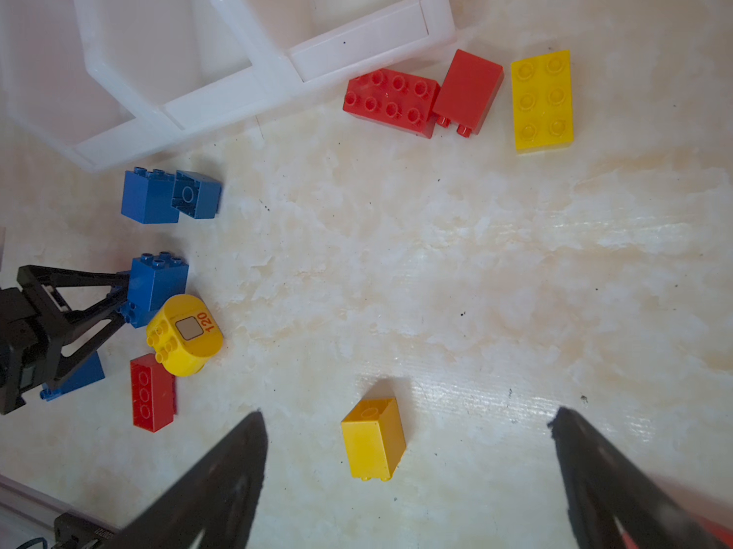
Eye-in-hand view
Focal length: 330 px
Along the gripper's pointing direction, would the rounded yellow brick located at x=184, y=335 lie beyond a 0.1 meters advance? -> yep
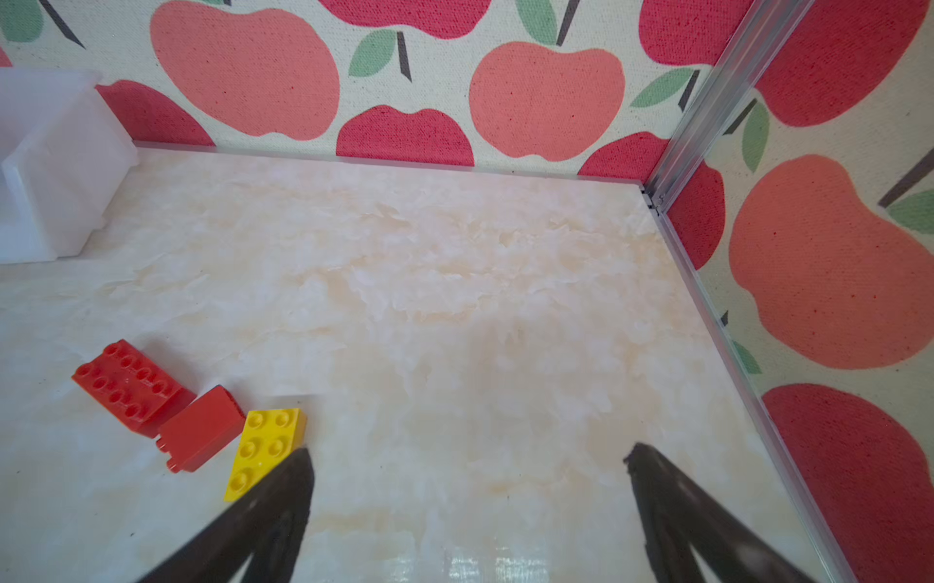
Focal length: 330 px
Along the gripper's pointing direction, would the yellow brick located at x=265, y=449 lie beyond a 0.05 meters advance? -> yep
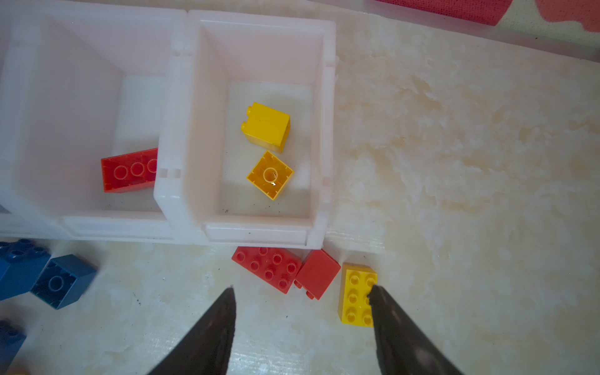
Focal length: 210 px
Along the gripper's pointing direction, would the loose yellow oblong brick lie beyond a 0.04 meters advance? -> yep
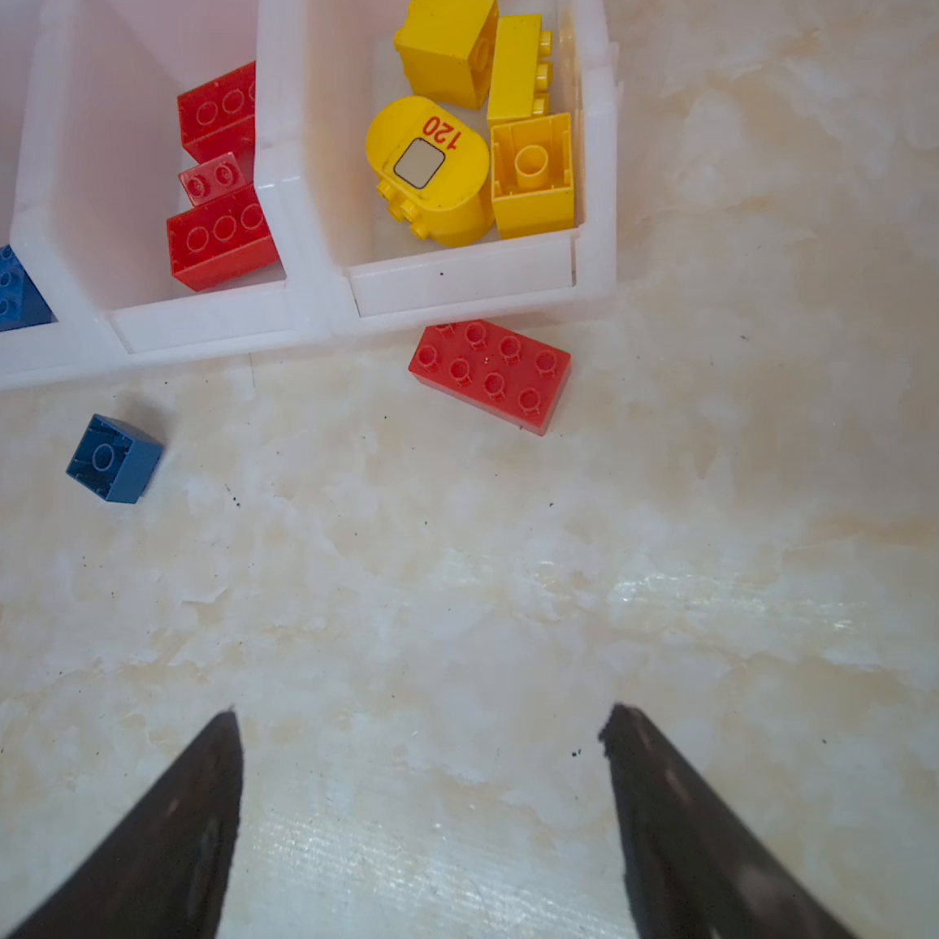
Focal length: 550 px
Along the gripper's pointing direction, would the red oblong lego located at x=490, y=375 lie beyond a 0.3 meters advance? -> nope
